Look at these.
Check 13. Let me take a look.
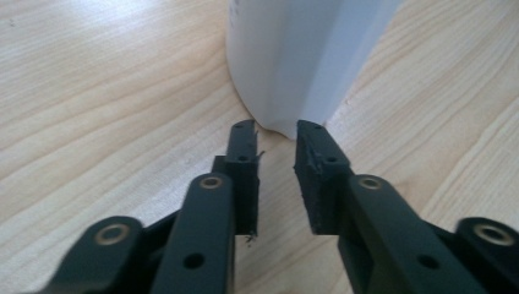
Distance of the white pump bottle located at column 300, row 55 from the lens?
approx. 0.098 m
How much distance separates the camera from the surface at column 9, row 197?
approx. 0.113 m
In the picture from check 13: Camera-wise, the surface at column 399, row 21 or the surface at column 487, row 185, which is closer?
the surface at column 487, row 185
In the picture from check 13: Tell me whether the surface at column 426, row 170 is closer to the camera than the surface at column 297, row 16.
no
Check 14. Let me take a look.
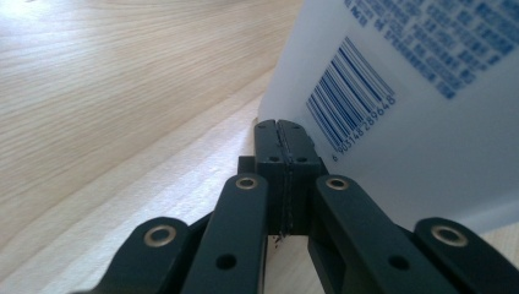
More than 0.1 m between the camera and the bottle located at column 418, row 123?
no
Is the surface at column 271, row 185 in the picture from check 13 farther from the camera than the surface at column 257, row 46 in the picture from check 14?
no
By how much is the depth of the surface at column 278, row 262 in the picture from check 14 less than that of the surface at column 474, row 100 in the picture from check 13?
0.055 m
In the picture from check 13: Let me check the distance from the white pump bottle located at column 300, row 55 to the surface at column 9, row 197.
approx. 0.136 m
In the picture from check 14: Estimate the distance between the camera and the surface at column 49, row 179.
approx. 0.107 m
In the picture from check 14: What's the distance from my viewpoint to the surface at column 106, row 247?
approx. 0.100 m
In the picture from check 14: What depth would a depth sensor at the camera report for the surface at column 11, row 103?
approx. 0.120 m
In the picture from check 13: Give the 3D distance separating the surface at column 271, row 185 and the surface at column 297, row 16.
approx. 0.075 m
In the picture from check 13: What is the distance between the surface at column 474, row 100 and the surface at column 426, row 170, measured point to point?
approx. 0.068 m
